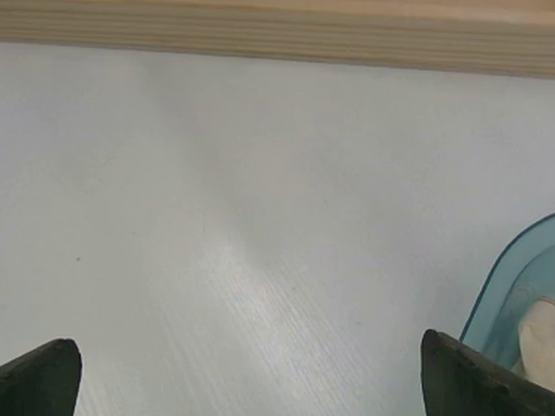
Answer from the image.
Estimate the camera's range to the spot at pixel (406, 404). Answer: Approx. 35.5 cm
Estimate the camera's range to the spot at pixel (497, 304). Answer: Approx. 31.0 cm
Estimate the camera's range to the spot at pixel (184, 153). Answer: Approx. 47.5 cm
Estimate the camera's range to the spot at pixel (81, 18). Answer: Approx. 52.3 cm
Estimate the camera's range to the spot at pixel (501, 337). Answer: Approx. 32.0 cm
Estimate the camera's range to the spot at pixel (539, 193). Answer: Approx. 42.4 cm
